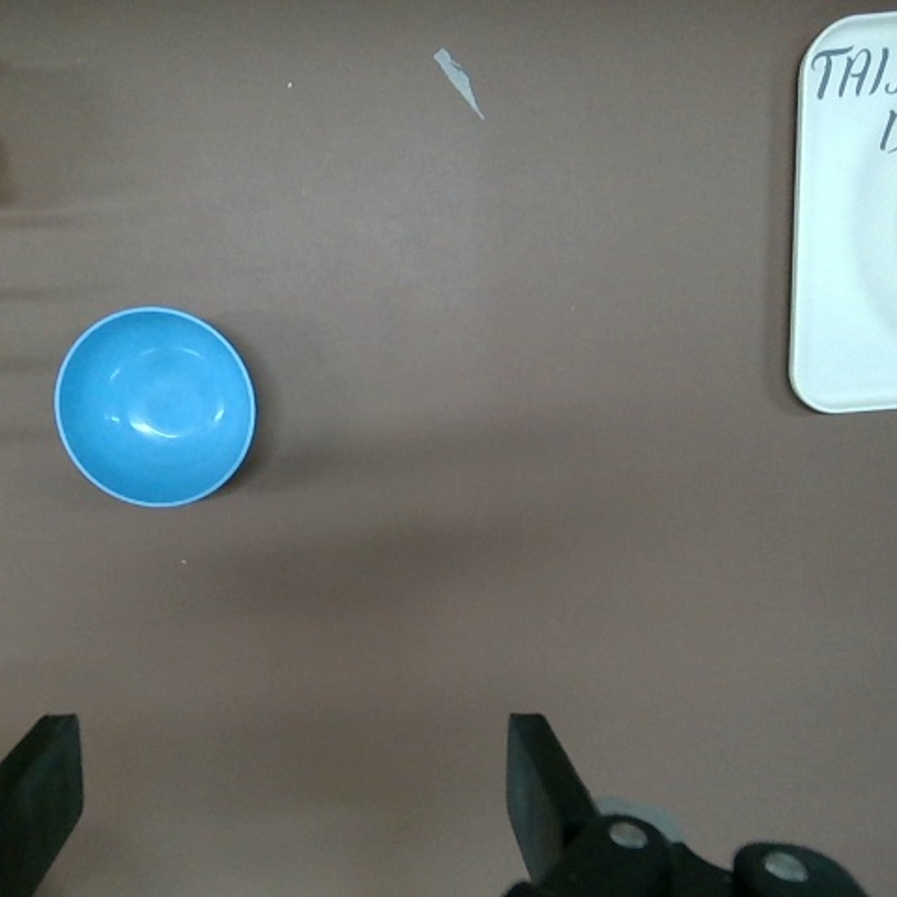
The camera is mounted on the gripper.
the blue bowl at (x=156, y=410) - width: 134 mm
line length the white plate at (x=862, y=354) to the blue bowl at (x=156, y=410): 513 mm
